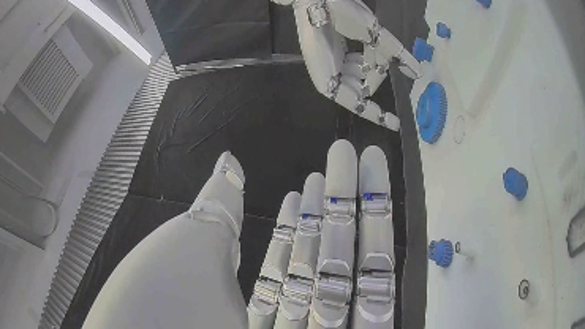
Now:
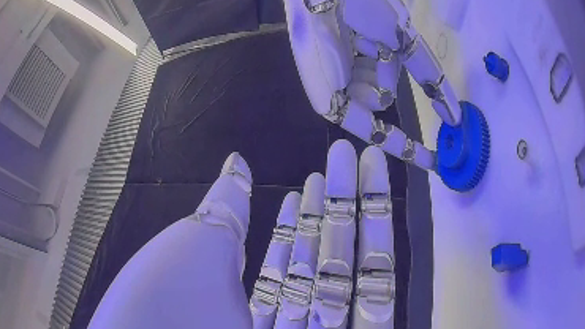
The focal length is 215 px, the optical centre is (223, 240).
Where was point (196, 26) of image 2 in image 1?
[211, 46]
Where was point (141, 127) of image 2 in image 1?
[148, 139]
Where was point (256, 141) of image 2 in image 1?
[261, 173]
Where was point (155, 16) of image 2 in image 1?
[172, 31]
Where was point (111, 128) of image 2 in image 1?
[118, 136]
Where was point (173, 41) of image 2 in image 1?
[187, 58]
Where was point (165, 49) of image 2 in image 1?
[178, 65]
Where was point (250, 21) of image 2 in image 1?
[264, 49]
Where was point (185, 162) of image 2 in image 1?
[189, 183]
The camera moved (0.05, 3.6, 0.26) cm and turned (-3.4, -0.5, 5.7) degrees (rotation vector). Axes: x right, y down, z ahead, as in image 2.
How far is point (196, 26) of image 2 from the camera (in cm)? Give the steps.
In image 1: (211, 46)
Lens distortion: too large to triangulate
Estimated depth ≈ 102.8 cm
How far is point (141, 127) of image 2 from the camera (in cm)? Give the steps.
In image 1: (148, 139)
Lens distortion: too large to triangulate
Estimated depth ≈ 117.9 cm
